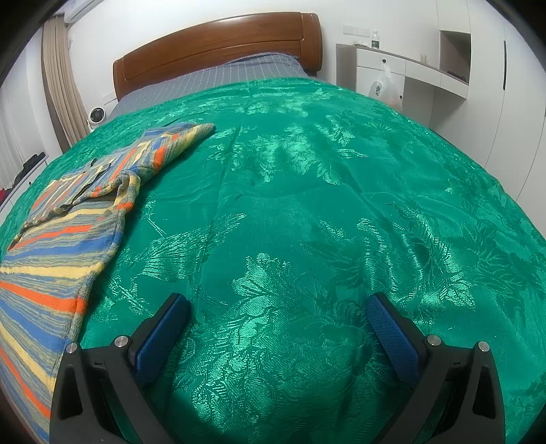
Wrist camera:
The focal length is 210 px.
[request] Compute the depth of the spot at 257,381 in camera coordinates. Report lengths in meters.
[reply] I'd say 0.068 meters.
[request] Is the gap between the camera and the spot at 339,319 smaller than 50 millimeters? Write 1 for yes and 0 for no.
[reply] 0
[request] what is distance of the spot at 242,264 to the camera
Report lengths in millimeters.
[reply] 105 millimeters from the camera.
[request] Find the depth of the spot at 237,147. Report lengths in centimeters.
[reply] That's 21.1 centimeters.
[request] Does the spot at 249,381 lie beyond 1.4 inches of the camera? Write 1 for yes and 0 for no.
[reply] 1
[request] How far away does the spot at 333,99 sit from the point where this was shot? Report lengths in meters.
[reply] The spot at 333,99 sits about 0.319 meters away.
